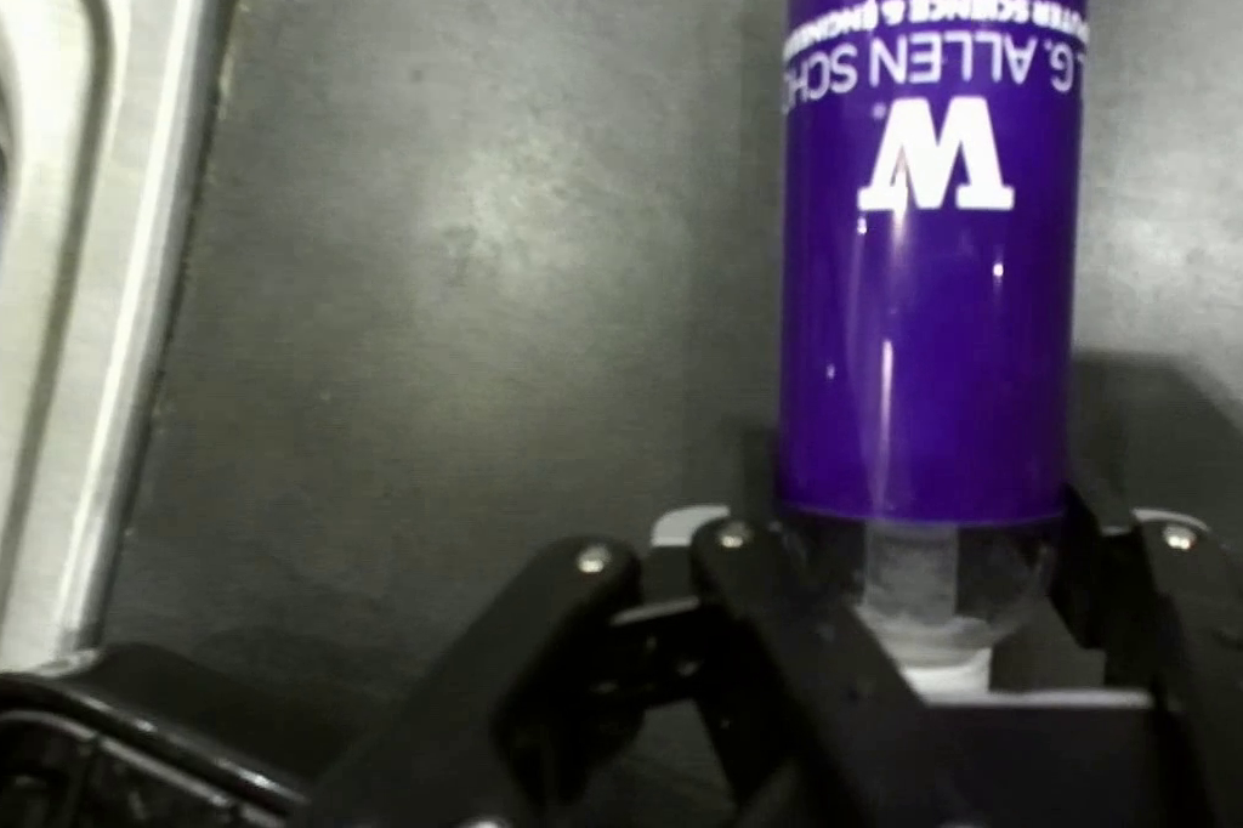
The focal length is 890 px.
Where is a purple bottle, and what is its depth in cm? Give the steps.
Position in the image: (937, 37)
Edges: (784, 307), (1071, 309)
Size in the image = √((1071 − 784)² + (309 − 307)²) = 287 px
Physical size ≈ 4.2 cm
Distance from the camera = focal length × physical size ÷ size in the image = 890 × 4.2 ÷ 287 = 13.0 cm
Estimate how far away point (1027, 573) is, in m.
0.134
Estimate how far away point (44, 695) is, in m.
0.147
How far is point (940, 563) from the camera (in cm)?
12.8
